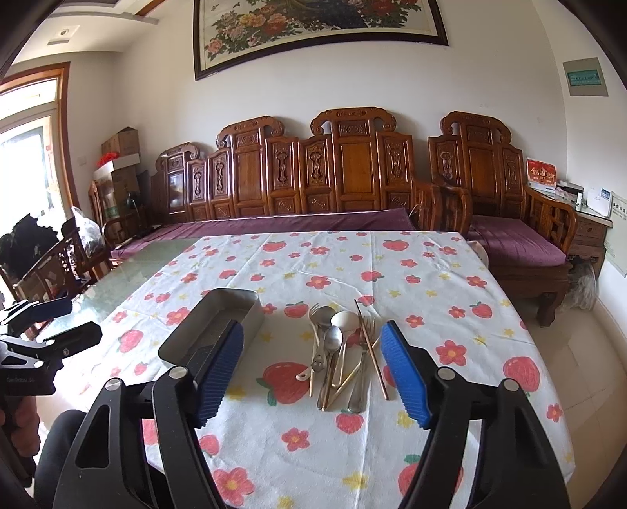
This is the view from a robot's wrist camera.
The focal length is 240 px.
Q1. Of the surface at [303, 133] and the surface at [307, 434], which sits deeper in the scene? Return JSON.
A1. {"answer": "surface at [303, 133]"}

Q2. Which one's further back, the surface at [198, 93] or the surface at [442, 110]? Return JSON.
A2. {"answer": "surface at [198, 93]"}

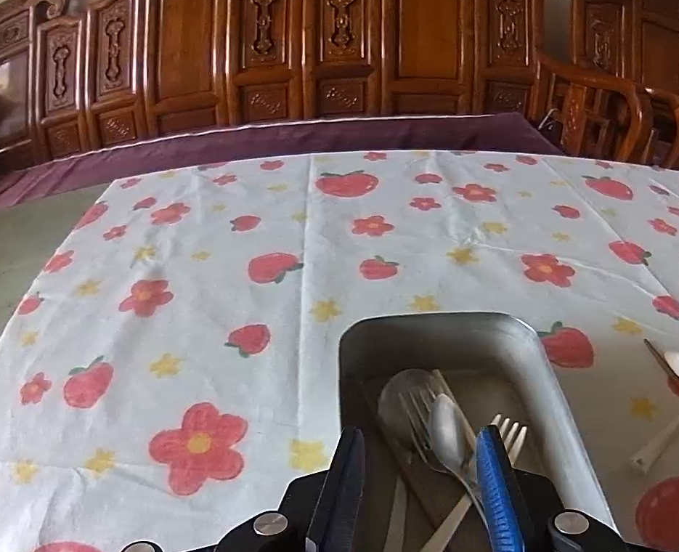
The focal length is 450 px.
Q3. Of the surface at [226, 513] and the surface at [202, 150], which sits deeper in the scene? Return JSON.
A3. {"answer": "surface at [202, 150]"}

Q4. Which one's further back, the surface at [78, 360] or the surface at [68, 202]? Return JSON.
A4. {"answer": "surface at [68, 202]"}

